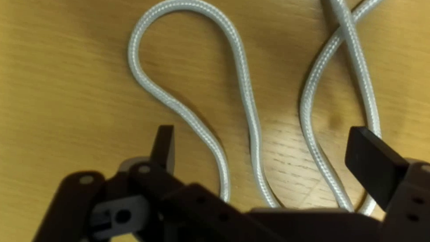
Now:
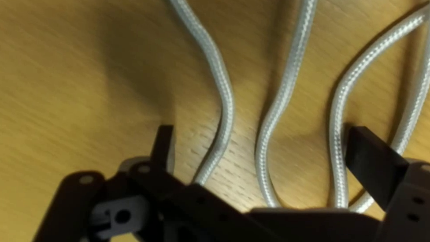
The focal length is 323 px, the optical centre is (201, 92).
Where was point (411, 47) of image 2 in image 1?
[347, 59]
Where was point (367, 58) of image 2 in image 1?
[312, 79]
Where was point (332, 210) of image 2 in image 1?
on the gripper
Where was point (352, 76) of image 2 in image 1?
[306, 96]
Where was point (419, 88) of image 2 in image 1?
[368, 88]
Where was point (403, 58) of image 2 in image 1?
[345, 68]
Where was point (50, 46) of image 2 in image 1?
[76, 145]
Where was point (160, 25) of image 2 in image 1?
[145, 106]
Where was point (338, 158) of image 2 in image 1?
[324, 167]
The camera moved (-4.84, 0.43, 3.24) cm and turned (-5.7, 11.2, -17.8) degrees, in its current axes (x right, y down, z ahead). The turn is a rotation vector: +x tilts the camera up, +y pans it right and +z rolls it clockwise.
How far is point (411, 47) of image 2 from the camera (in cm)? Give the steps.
Match in image 1: (347, 59)
Lens distortion: small
With the camera's turn undone = (347, 59) rotated by (5.7, -11.2, 17.8) degrees = (286, 64)
Shift in x = 286 - 411 = -125 px
Pixels from centre = 286 - 201 = 85 px
Depth = (focal length * move right - pixels from centre * move ahead) / shift = (323 * (-4.84) - 85 * 3.24) / (-125) = (-1563.32 - 275.4) / (-125) = -1838.72 / (-125) = 14.7 cm
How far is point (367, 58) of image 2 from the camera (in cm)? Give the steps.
Match in image 1: (312, 79)
Lens distortion: small
With the camera's turn undone = (312, 79) rotated by (5.7, -11.2, 17.8) degrees = (250, 72)
Shift in x = 250 - 367 = -117 px
Pixels from centre = 250 - 201 = 49 px
Depth = (focal length * move right - pixels from centre * move ahead) / shift = (323 * (-4.84) - 49 * 3.24) / (-117) = (-1563.32 - 158.76) / (-117) = -1722.08 / (-117) = 14.7 cm
